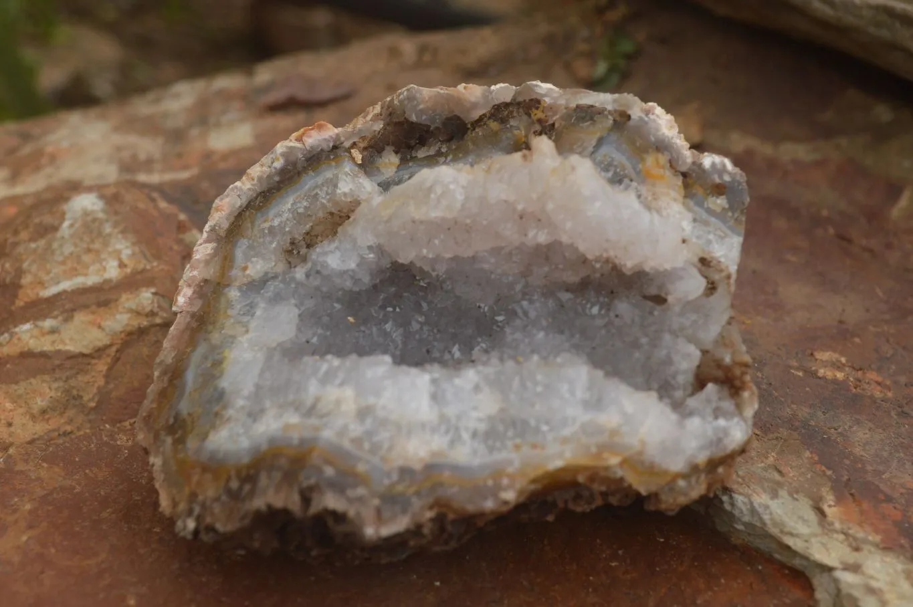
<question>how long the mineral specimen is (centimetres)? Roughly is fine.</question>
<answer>10</answer>
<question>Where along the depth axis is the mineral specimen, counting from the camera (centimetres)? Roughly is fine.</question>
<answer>19</answer>
